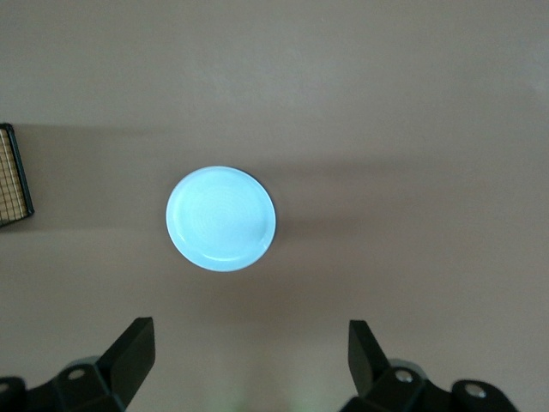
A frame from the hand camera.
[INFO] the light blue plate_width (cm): 19
